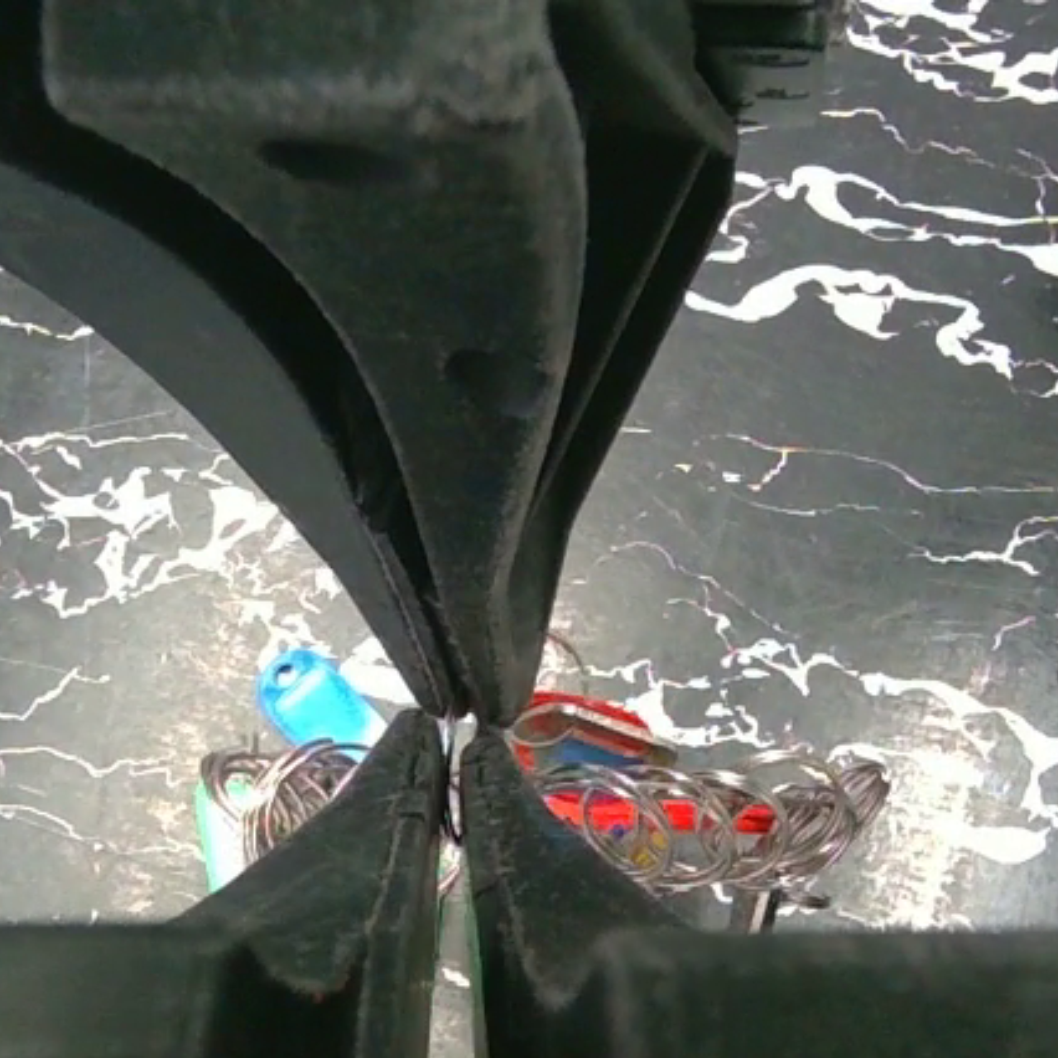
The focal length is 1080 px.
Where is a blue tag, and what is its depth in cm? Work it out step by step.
Location: (311, 706)
Edges: (285, 734), (347, 680)
Apparent span = sqrt((347 - 285)^2 + (734 - 680)^2) = 82 px
True span: about 2.2 cm
Distance from the camera = focal length * true span / apparent span = 1080 * 2.2 / 82 = 29.0 cm
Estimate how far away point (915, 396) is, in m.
0.305
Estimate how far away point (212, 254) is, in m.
0.072
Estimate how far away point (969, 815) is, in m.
0.257
